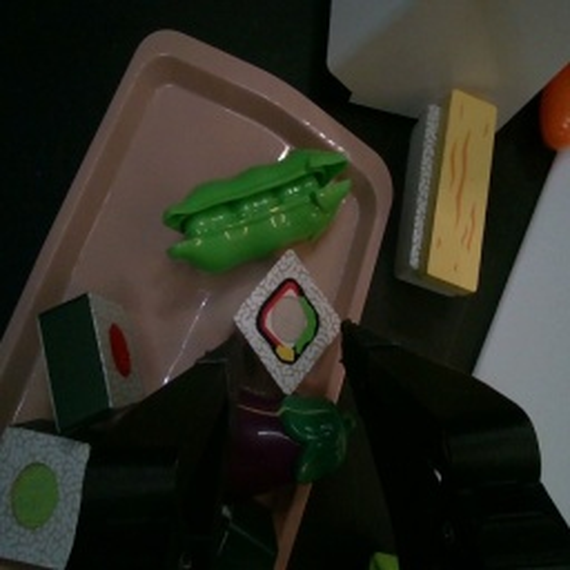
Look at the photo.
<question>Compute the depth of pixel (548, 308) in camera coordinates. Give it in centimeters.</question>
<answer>approximately 19.0 centimeters</answer>
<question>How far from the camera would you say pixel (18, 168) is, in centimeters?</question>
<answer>approximately 17.2 centimeters</answer>
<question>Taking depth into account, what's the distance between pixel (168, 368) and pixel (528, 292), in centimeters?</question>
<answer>approximately 19.3 centimeters</answer>
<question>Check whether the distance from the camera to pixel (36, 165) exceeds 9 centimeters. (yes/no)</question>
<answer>yes</answer>
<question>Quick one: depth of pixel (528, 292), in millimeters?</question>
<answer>approximately 189 millimeters</answer>
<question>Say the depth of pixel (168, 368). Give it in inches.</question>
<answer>approximately 6.6 inches</answer>
